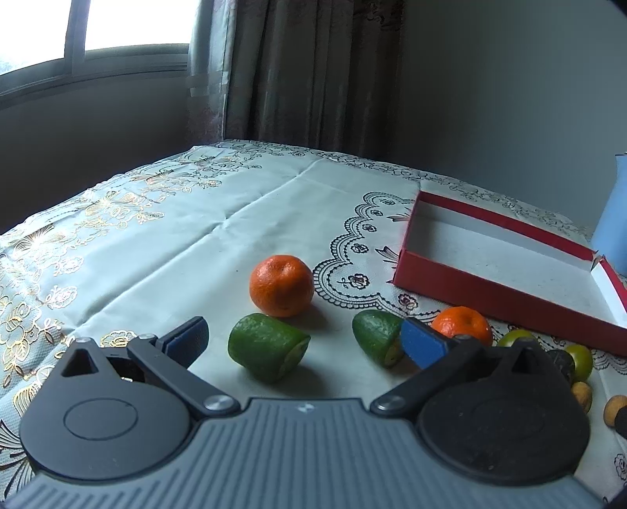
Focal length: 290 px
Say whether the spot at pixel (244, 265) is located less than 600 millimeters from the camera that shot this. Yes
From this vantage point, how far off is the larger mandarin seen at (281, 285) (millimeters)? 182 millimeters
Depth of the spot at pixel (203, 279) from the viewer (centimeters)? 22.2 centimeters
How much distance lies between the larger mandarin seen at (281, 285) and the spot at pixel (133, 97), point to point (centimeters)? 80.6 centimeters
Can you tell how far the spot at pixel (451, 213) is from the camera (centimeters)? 35.3 centimeters
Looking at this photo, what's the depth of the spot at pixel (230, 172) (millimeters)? 466 millimeters
